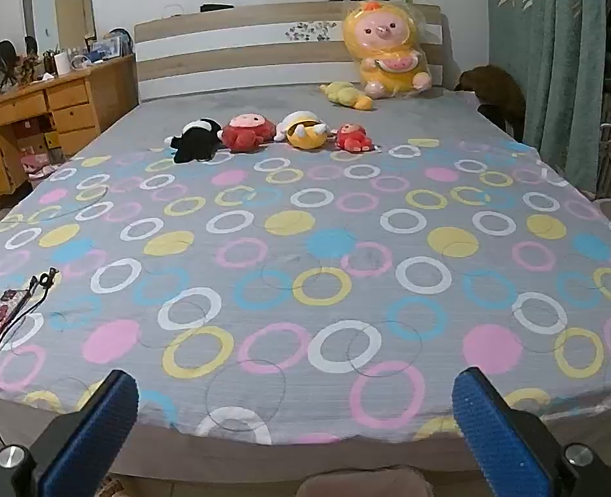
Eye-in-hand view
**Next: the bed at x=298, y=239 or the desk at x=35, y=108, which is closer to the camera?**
bed

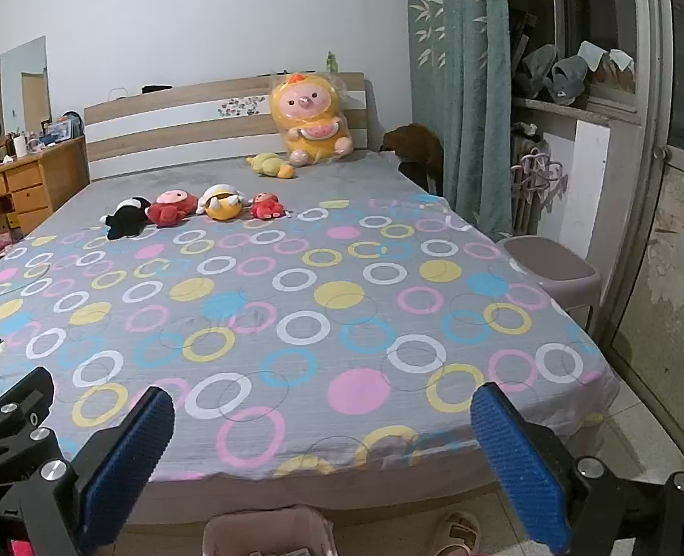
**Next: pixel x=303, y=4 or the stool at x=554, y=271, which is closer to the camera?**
stool at x=554, y=271

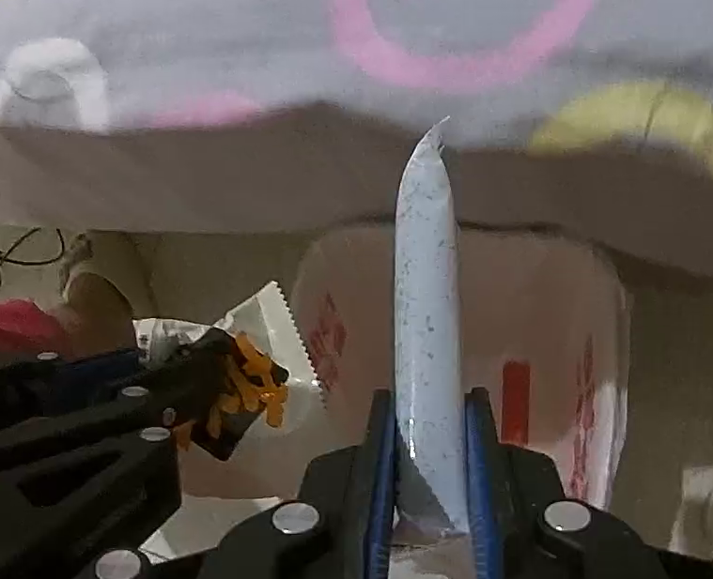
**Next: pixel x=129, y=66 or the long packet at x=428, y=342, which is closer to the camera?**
long packet at x=428, y=342

